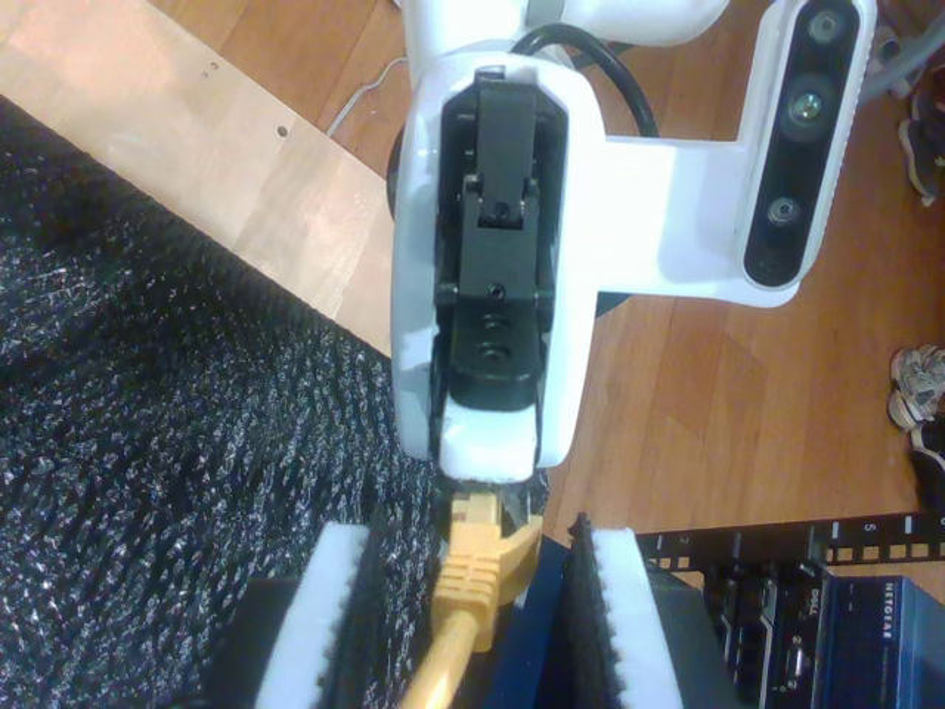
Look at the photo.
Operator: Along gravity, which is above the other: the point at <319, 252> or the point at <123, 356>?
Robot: point at <123, 356>
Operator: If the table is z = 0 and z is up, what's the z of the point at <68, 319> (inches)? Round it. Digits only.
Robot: 4
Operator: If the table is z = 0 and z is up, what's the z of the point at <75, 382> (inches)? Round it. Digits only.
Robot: 3
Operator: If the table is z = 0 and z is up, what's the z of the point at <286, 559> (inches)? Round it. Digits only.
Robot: 3
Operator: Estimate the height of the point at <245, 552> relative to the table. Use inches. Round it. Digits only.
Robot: 3
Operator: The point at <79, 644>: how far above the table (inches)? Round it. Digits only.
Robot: 3
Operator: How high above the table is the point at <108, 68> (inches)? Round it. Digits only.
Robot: 0
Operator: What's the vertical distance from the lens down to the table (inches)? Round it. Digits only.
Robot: 21
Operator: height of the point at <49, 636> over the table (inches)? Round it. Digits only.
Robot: 3
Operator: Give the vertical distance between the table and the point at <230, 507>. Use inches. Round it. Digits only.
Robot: 3
